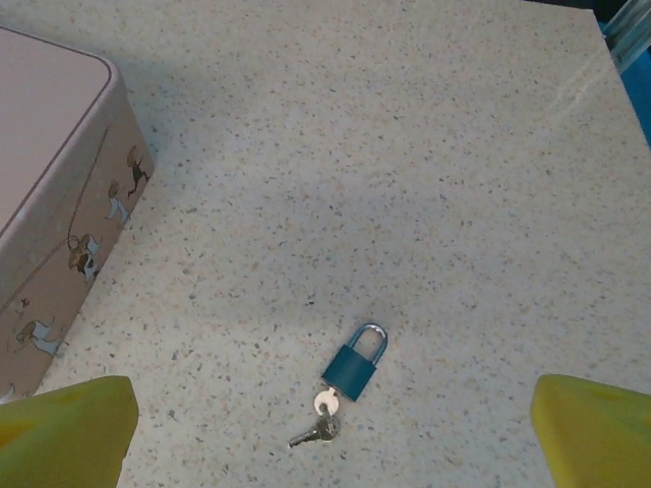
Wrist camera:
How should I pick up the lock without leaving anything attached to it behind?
Grip it gently by its body and lift slowly so the keys hanging from it come along without snagging.

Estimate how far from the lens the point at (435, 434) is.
0.236m

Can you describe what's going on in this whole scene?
A speckled, light-coloured surface is seen from above, with a small lock and its keys lying near the bottom middle. A pinkish box decorated with little figures sits at the left, and two yellow-green gripper fingers reach in from the lower corners.

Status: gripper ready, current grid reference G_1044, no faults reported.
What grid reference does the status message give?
The status message gives the grid reference as G_1044.

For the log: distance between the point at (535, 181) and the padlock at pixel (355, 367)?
0.219m

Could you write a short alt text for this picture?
A small teal padlock with keys lies on a speckled pale surface near a pinkish box with printed figures.

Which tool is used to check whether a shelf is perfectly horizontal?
A spirit level

